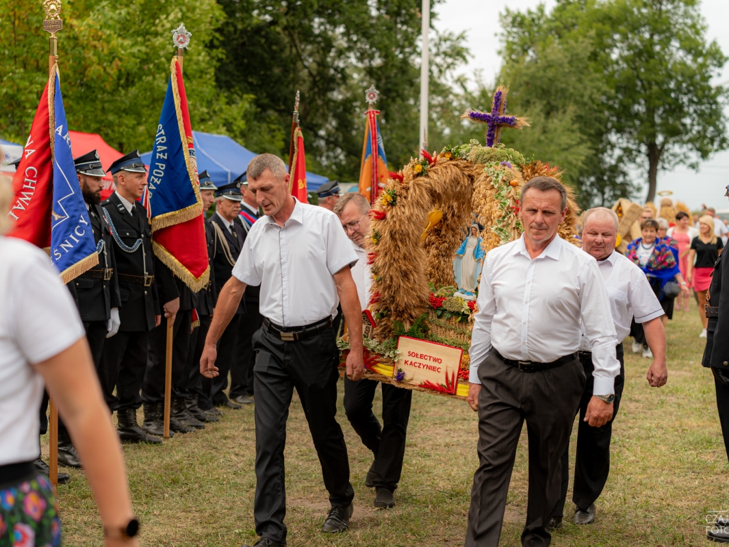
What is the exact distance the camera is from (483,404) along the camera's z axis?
4436 millimetres

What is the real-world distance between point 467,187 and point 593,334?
8.13 ft

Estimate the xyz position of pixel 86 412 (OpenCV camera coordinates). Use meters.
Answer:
(-0.67, 0.34, 1.94)

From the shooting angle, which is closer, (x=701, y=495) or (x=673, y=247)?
(x=701, y=495)

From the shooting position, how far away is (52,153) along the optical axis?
614cm

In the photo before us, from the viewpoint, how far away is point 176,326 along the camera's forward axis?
8.35 m

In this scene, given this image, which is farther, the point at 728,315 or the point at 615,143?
the point at 615,143

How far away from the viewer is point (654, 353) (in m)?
5.21

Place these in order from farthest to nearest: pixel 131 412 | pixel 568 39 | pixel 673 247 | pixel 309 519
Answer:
pixel 568 39 > pixel 673 247 > pixel 131 412 > pixel 309 519

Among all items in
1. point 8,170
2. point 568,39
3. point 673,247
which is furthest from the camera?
point 568,39

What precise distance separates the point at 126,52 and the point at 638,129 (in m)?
39.6

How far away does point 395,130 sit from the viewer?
28819 mm

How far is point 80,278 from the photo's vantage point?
21.8 feet

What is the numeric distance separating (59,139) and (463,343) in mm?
3415

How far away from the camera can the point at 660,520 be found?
5.54 m

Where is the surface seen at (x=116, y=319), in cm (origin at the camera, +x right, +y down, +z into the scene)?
(-214, 40, 694)

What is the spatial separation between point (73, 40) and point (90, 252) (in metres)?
8.91

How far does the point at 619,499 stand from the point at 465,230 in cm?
252

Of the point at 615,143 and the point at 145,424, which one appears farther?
the point at 615,143

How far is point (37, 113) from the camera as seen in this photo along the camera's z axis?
6.27m

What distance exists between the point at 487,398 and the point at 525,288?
0.66m

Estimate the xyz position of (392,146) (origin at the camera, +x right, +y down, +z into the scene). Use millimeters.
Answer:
(1001, -4536, 28492)

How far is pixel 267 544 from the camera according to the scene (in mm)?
4728
